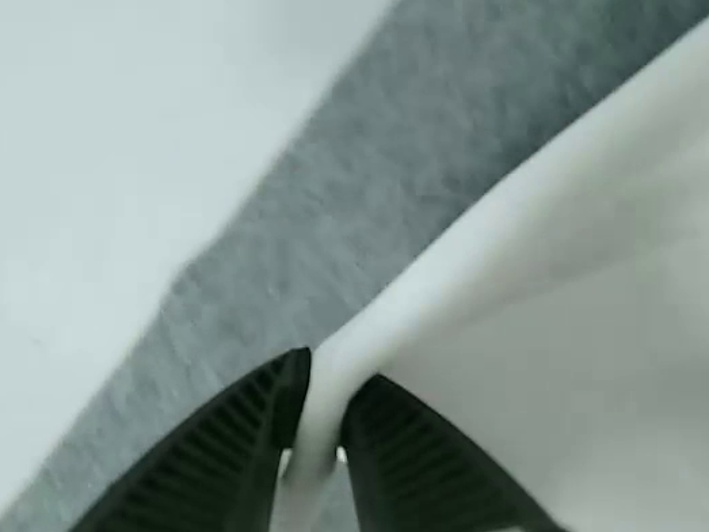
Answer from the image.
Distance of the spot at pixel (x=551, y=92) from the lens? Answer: Roughly 23.5 cm
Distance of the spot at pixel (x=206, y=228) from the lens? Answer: Roughly 31.3 cm
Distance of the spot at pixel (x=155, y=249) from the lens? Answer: Roughly 31.6 cm
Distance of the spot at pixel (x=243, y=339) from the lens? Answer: Roughly 30.4 cm
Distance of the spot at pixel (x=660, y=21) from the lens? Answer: Roughly 21.6 cm
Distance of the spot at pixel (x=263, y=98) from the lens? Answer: Roughly 29.1 cm
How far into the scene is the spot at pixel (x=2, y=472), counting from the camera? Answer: Roughly 37.1 cm
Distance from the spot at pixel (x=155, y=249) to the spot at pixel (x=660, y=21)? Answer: Roughly 24.6 cm
